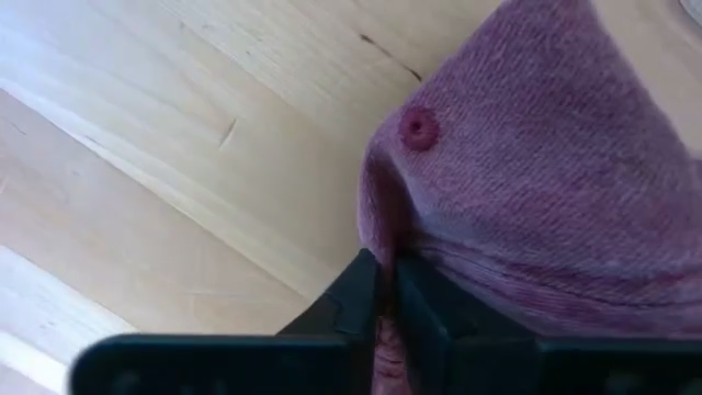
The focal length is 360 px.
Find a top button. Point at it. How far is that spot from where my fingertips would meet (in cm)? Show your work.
Where the fingertips would meet: at (387, 262), depth ≈ 11.0 cm
Top button: at (418, 127), depth ≈ 9.7 cm
Forward = object depth − fingertip depth = 9.7 − 11.0 = -1.3 cm
Right of the fingertips ≈ 0.8 cm
Down from the fingertips ≈ -3.9 cm
Distance = √(forward² + right² + down²) = √((-1.3)² + 0.8² + (-3.9)²) = 4.2 cm
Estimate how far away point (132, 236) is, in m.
0.109
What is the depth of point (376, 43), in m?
0.090
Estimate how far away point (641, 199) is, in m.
0.095
